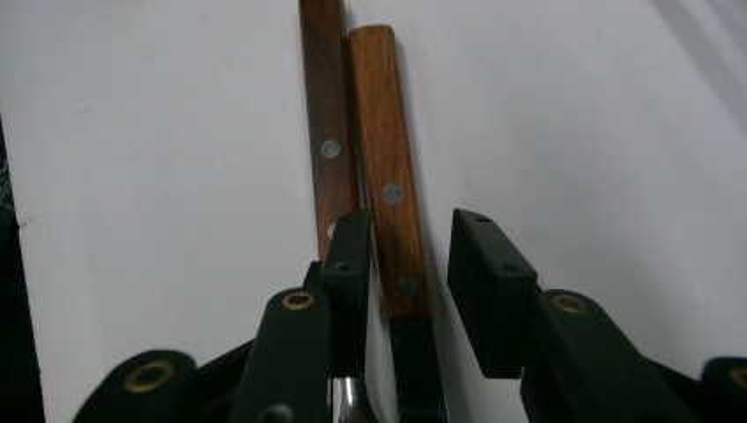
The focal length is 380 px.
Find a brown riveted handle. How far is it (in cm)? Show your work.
Location: (384, 145)
Edge pixels: (367, 175), (410, 169)
Size in pixels = sqrt((410 - 367)^2 + (175 - 169)^2) = 43 px
Actual size ≈ 1.1 cm
Distance = focal length * actual size / size in pixels = 380 * 1.1 / 43 = 9.7 cm
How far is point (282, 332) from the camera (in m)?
0.059
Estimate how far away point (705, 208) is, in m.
0.113
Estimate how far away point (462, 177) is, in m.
0.122
